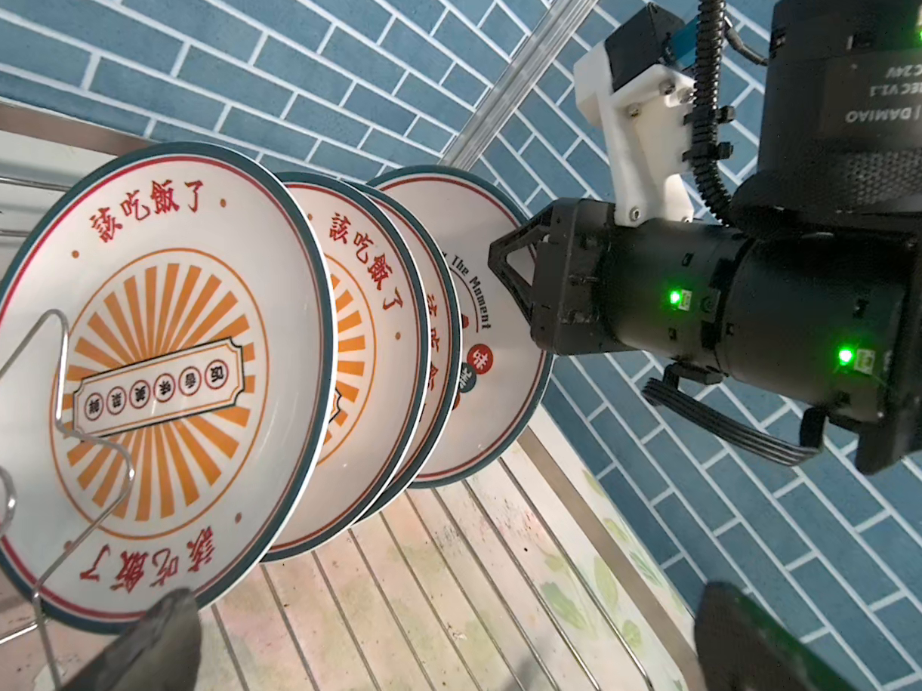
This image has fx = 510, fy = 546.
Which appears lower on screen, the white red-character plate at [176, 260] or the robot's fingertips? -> The robot's fingertips.
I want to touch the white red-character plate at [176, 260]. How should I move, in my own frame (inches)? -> Left 4.6 in / up 0.2 in / forward 6.0 in.
